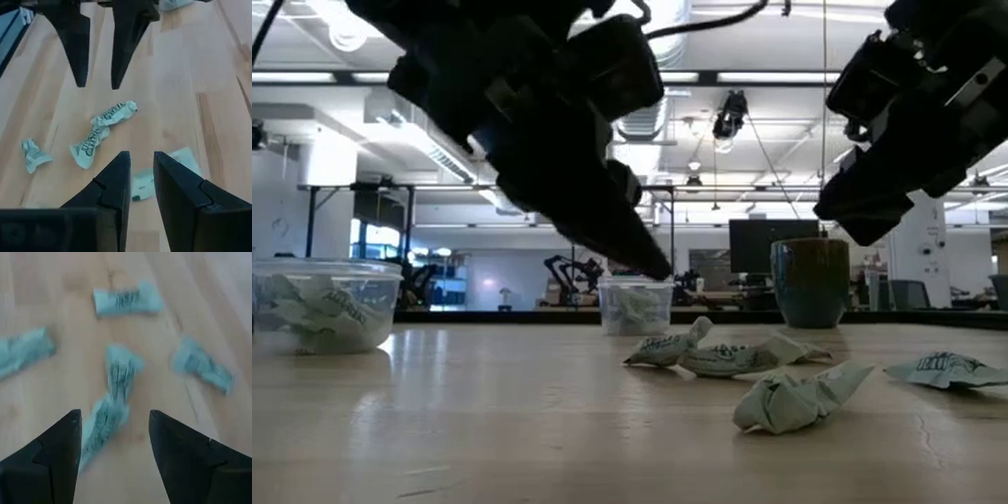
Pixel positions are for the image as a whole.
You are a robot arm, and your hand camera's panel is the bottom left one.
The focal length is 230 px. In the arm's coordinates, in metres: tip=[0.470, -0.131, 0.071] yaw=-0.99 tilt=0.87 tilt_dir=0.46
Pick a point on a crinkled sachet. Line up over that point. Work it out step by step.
Crinkled sachet: at (111, 395)
Going straight down, the gripper lands at: (104, 439)
Gap right in the image ~ 0.006 m
Gap up in the image ~ 0.031 m
Image right, in the arm's axes = (cos(yaw), sin(yaw)) = (cos(-0.99), sin(-0.99)) = (0.549, -0.836)
Image up, in the arm's axes = (-sin(yaw), cos(yaw)) = (0.836, 0.549)
Move = gap right * image right + gap up * image up = 0.006 * (0.549, -0.836) + 0.031 * (0.836, 0.549) = (0.029, 0.012) m
Target = tip + move = (0.470, -0.131) + (0.029, 0.012) = (0.499, -0.119) m
Length of the move = sqrt(0.029**2 + 0.012**2) = 0.031 m
Lined up to begin with (within 0.02 m)? 0.031 >= 0.02, so no
